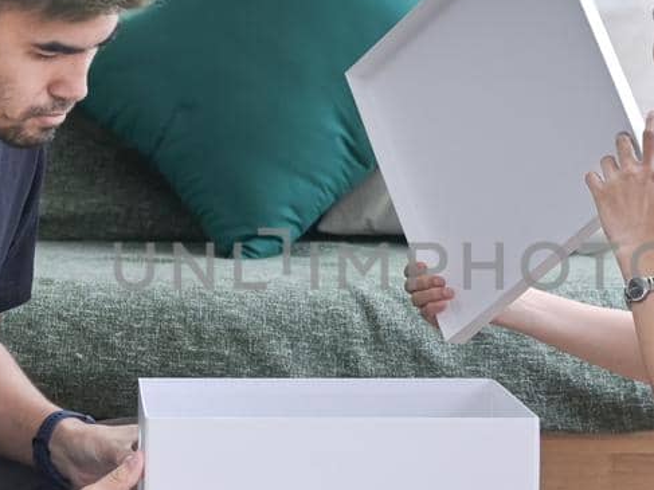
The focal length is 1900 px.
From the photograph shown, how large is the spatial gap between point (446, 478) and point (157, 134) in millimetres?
1208

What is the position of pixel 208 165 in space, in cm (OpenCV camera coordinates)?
(-16, -11, 261)

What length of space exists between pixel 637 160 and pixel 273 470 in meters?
0.43

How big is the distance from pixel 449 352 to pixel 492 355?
2.0 inches

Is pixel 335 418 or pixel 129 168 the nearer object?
pixel 335 418

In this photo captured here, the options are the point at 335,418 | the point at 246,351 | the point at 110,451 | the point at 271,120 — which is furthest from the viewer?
the point at 271,120

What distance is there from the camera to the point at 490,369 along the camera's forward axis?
2225mm

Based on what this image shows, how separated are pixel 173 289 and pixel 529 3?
707mm

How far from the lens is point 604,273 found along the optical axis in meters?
2.43

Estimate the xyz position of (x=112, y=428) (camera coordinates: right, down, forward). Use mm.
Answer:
(-212, 182, 1883)

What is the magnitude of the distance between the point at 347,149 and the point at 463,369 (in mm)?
520

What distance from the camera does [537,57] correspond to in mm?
1729

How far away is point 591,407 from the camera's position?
221 cm

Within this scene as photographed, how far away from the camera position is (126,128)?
105 inches

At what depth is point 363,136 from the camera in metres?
2.65

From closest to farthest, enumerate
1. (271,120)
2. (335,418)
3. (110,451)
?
(335,418), (110,451), (271,120)

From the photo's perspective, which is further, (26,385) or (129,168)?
(129,168)

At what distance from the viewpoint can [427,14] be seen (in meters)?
1.85

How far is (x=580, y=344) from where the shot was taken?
193cm

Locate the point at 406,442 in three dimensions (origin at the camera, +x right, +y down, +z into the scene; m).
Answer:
(0.06, 0.16, 1.52)

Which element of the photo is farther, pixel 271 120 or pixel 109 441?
pixel 271 120

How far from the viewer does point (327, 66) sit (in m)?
2.66

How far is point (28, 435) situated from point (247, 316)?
39cm
